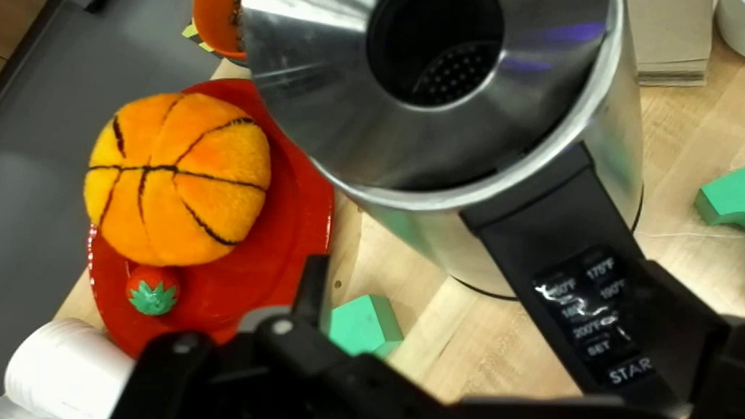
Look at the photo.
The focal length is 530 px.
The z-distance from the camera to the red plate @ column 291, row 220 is 16.8 inches.
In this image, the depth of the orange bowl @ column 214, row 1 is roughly 17.7 inches.
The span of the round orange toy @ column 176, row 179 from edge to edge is 5.4 inches.
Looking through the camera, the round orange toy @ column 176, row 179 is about 14.7 inches away.
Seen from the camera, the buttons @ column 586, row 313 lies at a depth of 6.1 inches.
